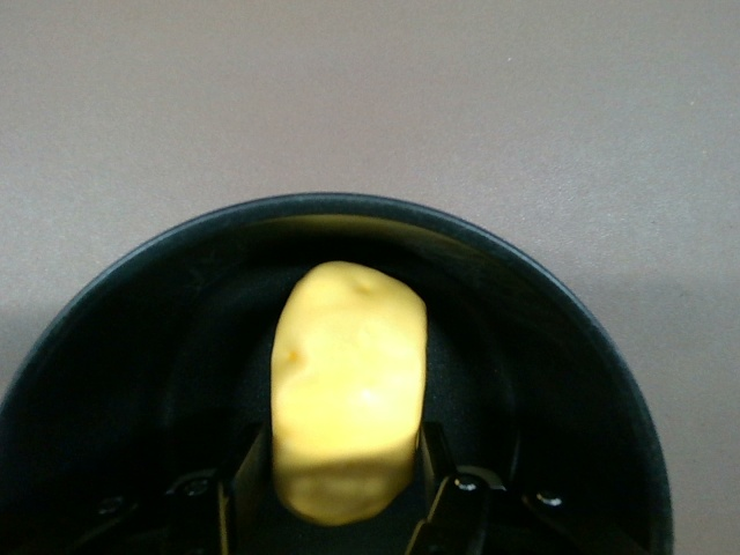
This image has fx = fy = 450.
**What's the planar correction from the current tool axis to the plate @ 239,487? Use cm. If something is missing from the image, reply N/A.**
N/A

